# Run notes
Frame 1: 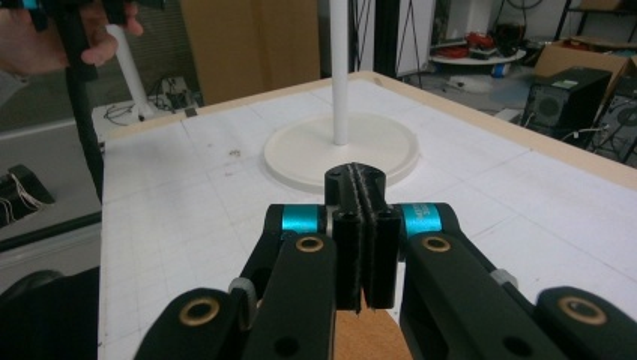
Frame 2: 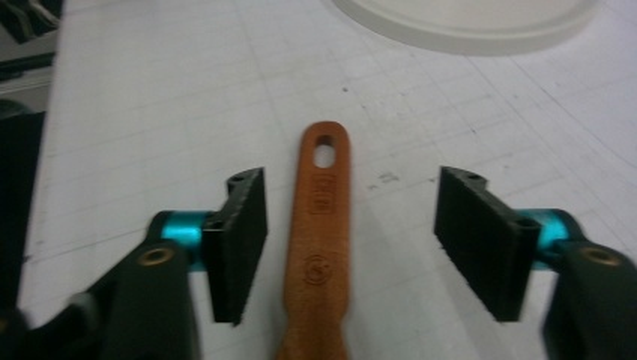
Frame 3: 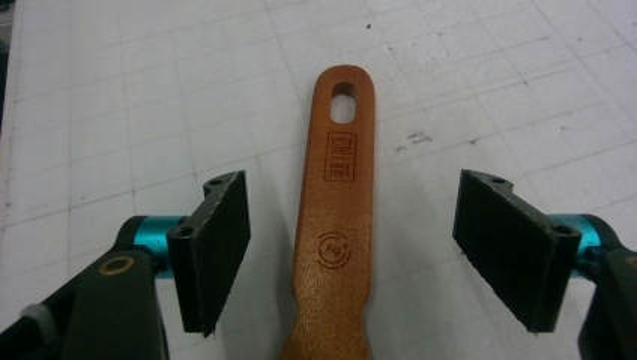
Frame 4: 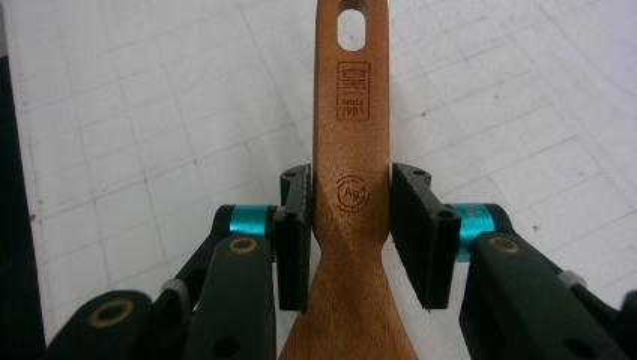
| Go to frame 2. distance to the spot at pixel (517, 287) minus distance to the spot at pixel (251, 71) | -13.0 cm |
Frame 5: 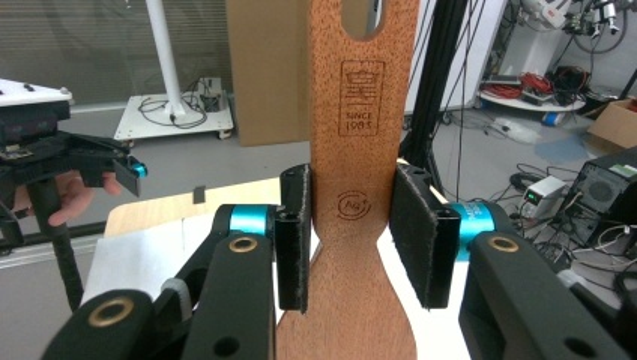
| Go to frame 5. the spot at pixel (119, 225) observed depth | 52.9 cm |
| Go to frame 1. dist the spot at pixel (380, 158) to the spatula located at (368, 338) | 23.6 cm |
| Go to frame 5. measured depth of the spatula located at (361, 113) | 8.8 cm |
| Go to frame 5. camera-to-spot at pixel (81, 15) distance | 203.3 cm |
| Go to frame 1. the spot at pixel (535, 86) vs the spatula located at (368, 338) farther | the spot at pixel (535, 86) |
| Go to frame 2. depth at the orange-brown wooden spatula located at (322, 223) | 13.2 cm |
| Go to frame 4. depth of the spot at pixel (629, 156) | 14.6 cm |
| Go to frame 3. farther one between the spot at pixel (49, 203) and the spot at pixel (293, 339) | the spot at pixel (49, 203) |
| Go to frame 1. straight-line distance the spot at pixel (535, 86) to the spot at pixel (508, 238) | 149.1 cm |
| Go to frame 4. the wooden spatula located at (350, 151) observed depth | 8.9 cm |
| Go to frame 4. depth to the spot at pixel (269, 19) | 17.6 cm |
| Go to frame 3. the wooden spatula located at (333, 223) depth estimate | 10.5 cm |
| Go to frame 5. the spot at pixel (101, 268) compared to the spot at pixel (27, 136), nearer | the spot at pixel (27, 136) |
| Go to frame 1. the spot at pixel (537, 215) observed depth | 31.8 cm |
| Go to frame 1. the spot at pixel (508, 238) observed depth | 29.4 cm |
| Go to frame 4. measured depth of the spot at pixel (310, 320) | 8.0 cm |
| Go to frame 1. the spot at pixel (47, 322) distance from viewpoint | 33.4 cm |
